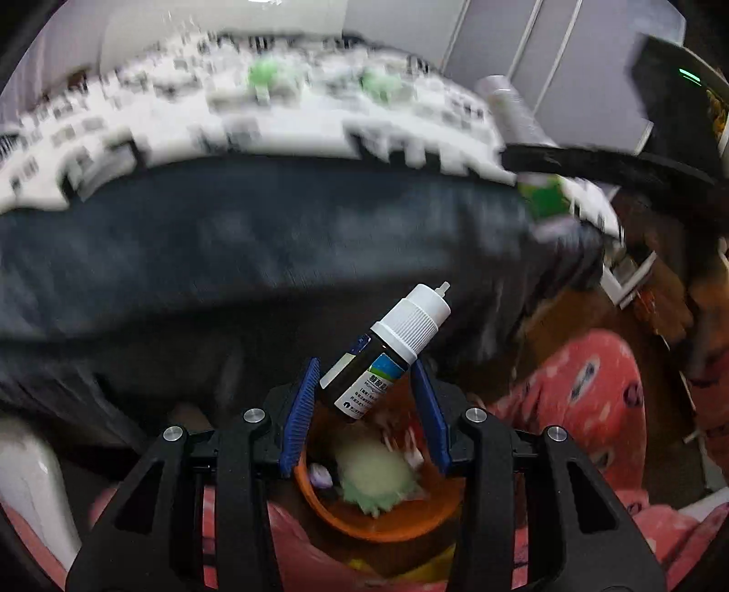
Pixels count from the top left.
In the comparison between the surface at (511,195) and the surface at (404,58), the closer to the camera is the surface at (511,195).
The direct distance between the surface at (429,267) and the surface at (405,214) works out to 0.043 meters.
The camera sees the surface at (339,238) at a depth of 0.158 meters.
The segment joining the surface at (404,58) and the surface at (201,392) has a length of 1.052 meters.
